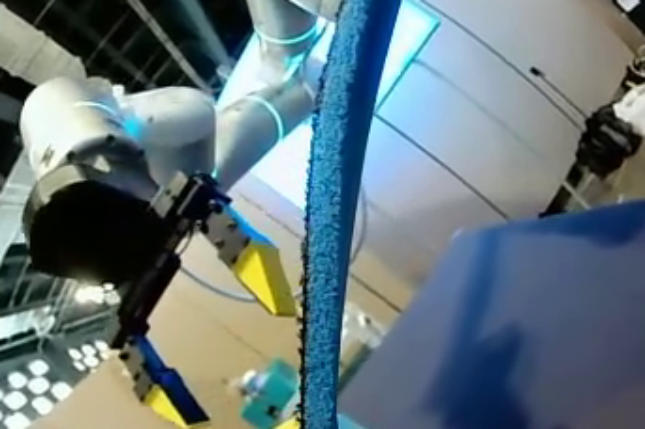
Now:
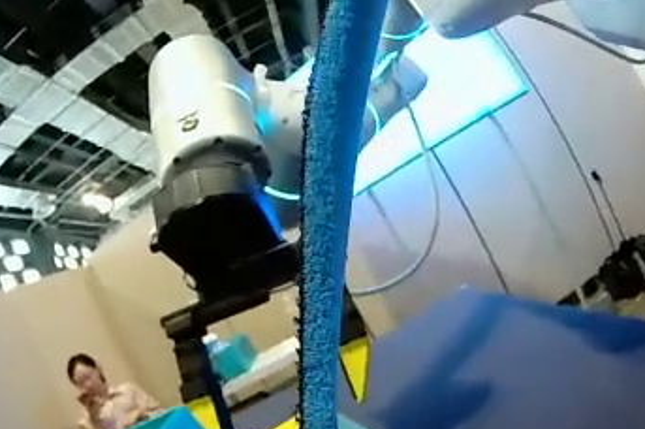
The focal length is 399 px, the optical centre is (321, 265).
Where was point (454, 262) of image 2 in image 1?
[440, 208]
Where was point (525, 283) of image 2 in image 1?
[514, 199]
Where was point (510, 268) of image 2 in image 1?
[494, 191]
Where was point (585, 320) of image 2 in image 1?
[585, 221]
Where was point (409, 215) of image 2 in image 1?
[380, 184]
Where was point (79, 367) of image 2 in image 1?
out of view
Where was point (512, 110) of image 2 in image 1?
[432, 46]
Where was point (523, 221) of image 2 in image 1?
[487, 142]
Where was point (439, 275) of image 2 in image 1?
[430, 227]
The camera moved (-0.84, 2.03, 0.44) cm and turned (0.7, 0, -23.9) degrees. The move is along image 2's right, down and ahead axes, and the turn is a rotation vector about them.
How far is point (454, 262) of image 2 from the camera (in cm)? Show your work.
Match in image 1: (440, 208)
Lens distortion: small
With the camera's turn undone = (440, 208) rotated by (-0.7, 0, 23.9) degrees = (452, 266)
Parallax in y = 266 − 262 = 4 px, too small to triangulate
Depth by eye ≈ 212.9 cm
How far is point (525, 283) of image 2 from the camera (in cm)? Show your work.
Match in image 1: (514, 199)
Lens distortion: too large to triangulate
Depth by eye ≈ 206.5 cm
